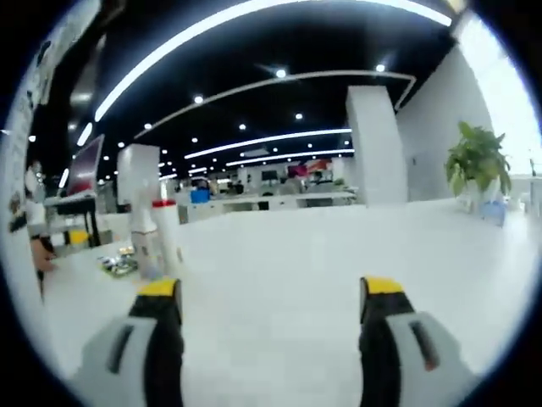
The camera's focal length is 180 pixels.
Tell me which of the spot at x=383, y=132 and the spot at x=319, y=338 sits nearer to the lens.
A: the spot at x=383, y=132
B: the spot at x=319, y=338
B
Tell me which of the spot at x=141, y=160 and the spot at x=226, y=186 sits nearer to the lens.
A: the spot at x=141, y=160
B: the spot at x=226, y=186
A
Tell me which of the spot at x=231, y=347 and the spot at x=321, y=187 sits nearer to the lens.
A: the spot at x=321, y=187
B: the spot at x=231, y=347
B
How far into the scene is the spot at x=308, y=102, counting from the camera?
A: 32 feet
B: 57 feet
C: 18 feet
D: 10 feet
D
